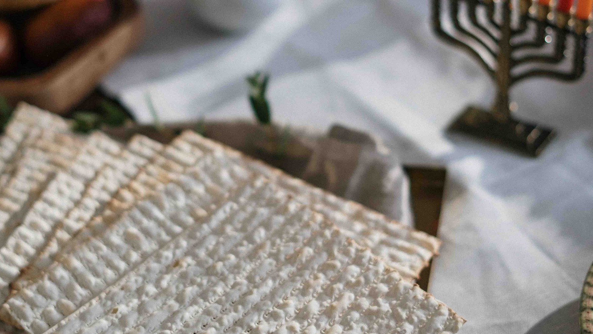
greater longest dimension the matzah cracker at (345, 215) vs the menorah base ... The matzah cracker.
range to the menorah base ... 71.2 centimetres.
